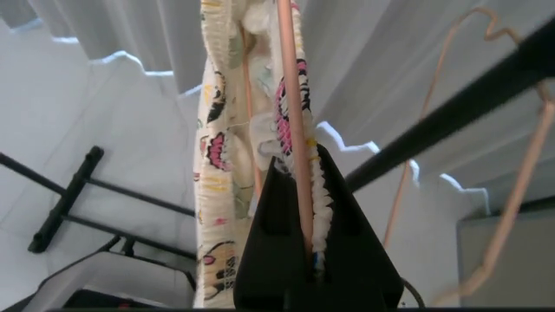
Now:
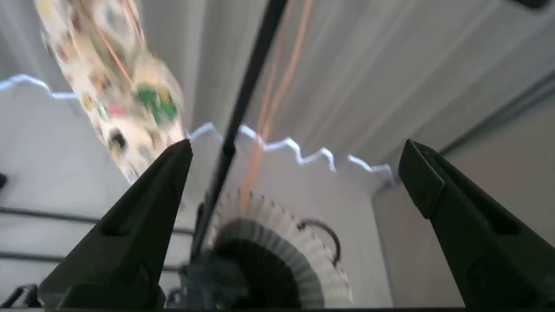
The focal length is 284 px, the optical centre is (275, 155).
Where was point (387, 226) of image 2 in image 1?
[471, 263]
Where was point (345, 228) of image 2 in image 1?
[419, 254]
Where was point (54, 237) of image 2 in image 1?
[134, 214]
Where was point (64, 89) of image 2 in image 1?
[156, 69]
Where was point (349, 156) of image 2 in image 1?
[440, 174]
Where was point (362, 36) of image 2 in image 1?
[501, 46]
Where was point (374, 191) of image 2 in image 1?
[461, 218]
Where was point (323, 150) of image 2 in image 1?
[410, 161]
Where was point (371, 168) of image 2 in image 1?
[463, 188]
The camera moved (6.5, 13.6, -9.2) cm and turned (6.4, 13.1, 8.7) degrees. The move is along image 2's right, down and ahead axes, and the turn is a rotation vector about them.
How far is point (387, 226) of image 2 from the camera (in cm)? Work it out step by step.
In image 1: (471, 263)
Lens distortion: small
Corrected for the turn = (471, 263) rotated by (-6.4, -13.1, -8.7) degrees = (407, 261)
Parallax in y = 261 - 226 = 35 px
Pixels from centre = 261 - 155 = 106 px
Depth = (focal length * move down - pixels from centre * move ahead) / parallax = (284 * 13.6 - 106 * (-9.2)) / 35 = (3862.4 - (-975.2)) / 35 = 4837.6 / 35 = 138.2 cm
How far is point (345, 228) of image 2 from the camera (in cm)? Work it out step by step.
In image 1: (419, 254)
Lens distortion: small
Corrected for the turn = (419, 254) rotated by (-6.4, -13.1, -8.7) degrees = (363, 263)
Parallax in y = 263 - 228 = 35 px
Pixels from centre = 263 - 155 = 108 px
Depth = (focal length * move down - pixels from centre * move ahead) / parallax = (284 * 13.6 - 108 * (-9.2)) / 35 = (3862.4 - (-993.6)) / 35 = 4856 / 35 = 138.7 cm
